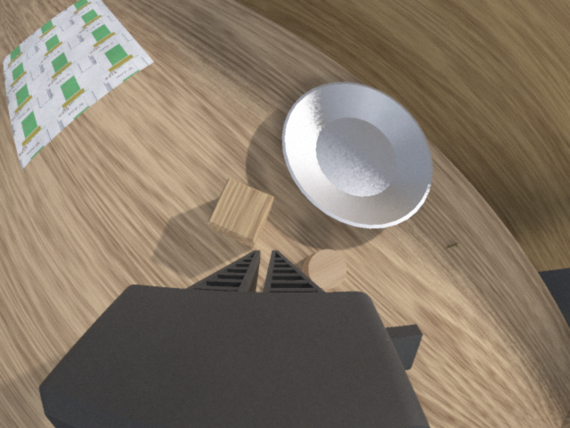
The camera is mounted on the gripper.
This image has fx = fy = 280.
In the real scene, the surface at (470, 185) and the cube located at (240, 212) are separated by twenty-seven centimetres, point to point.
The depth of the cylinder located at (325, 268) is twenty-one centimetres.
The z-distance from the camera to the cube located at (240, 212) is twenty centimetres.
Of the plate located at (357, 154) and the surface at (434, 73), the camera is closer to the plate located at (357, 154).
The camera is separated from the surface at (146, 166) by twenty-four centimetres.
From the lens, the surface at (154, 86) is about twenty-six centimetres away.
